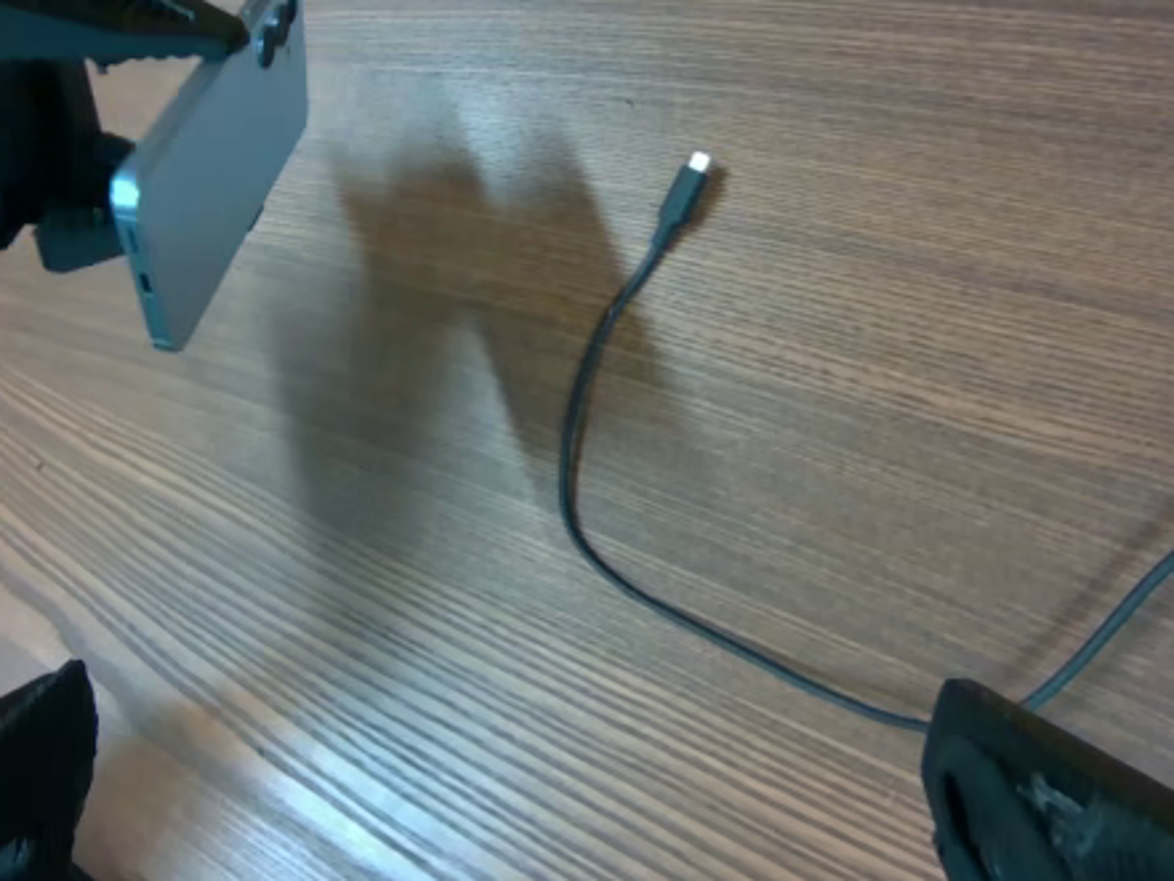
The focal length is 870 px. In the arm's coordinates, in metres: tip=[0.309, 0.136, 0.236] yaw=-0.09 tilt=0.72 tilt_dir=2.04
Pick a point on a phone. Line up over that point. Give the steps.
Phone: pixel (195, 176)
Going straight down, the gripper lands at: (797, 600)
Offset right in the image ≈ -0.157 m
Offset up in the image ≈ 0.132 m
Image right, in the arm's axes = (cos(yaw), sin(yaw)) = (cos(-0.09), sin(-0.09)) = (0.996, -0.090)
Image up, in the arm's axes = (-sin(yaw), cos(yaw)) = (0.090, 0.996)
Move = offset right × image right + offset up × image up = -0.157 × (0.996, -0.090) + 0.132 × (0.090, 0.996) = (-0.144, 0.146) m
Goal = tip + move = (0.309, 0.136) + (-0.144, 0.146) = (0.165, 0.282) m
Length of the move = √((-0.144)² + 0.146²) = 0.205 m
Lined up before moving (within 0.02 m)? 0.205 ≥ 0.02, so no
